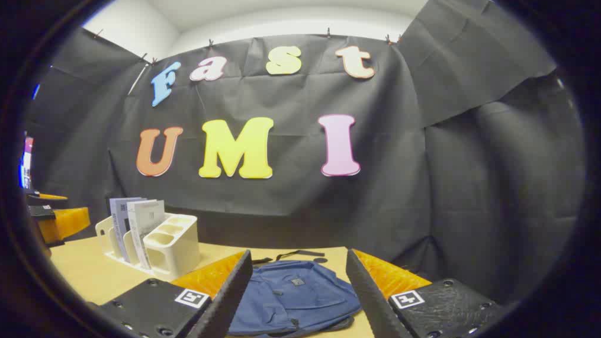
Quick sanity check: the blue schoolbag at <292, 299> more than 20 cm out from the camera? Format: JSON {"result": true}
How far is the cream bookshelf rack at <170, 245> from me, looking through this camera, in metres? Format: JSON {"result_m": 0.390}
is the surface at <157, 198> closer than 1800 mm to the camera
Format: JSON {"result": true}
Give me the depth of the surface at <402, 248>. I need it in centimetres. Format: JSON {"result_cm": 73.2}
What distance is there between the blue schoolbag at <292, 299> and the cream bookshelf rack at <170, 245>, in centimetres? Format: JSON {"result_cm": 34.7}
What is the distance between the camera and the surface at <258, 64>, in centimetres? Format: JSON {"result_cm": 92.2}
